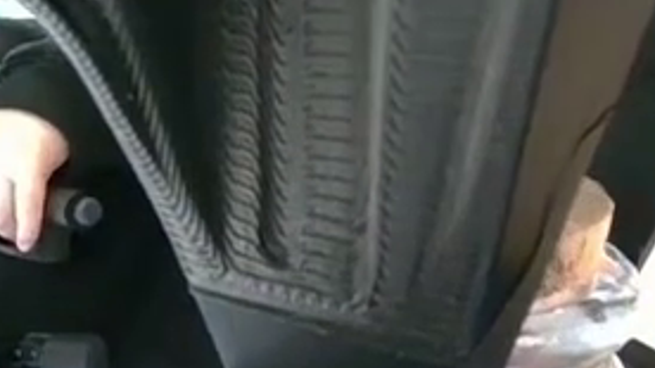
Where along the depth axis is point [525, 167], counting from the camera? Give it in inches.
about 2.1 in
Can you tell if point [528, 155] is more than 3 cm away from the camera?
yep
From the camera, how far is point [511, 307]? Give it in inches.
about 2.4 in
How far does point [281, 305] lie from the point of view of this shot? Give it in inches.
about 2.6 in
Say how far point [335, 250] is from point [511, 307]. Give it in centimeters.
about 1.5 cm
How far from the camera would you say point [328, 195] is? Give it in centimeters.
about 6.1 cm
